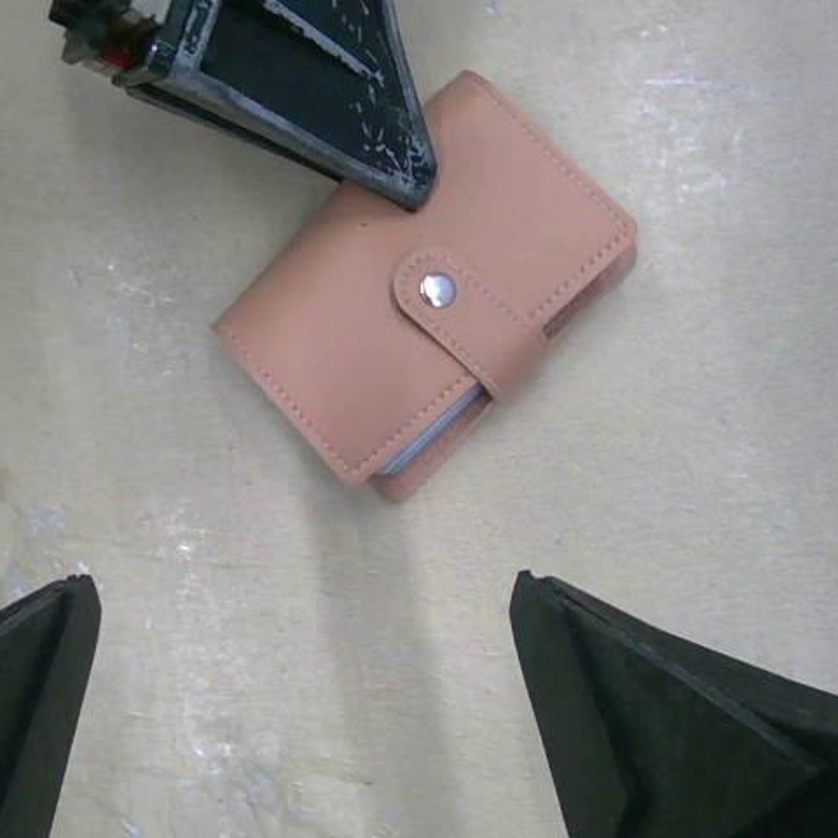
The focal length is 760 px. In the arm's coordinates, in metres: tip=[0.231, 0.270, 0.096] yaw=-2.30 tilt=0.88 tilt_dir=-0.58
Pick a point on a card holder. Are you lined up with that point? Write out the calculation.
Card holder: pixel (397, 322)
Spot straight below the gripper: (358, 530)
Offset right in the image ≈ 0.015 m
Offset up in the image ≈ 0.059 m
Image right, in the arm's axes = (cos(yaw), sin(yaw)) = (cos(-2.30), sin(-2.30)) = (-0.666, -0.746)
Image up, in the arm's axes = (-sin(yaw), cos(yaw)) = (0.746, -0.666)
Move = offset right × image right + offset up × image up = 0.015 × (-0.666, -0.746) + 0.059 × (0.746, -0.666) = (0.034, -0.050) m
Target = tip + move = (0.231, 0.270) + (0.034, -0.050) = (0.265, 0.220) m
Length of the move = √(0.034² + (-0.050)²) = 0.060 m
Lined up (within 0.02 m)? 0.060 ≥ 0.02, so no
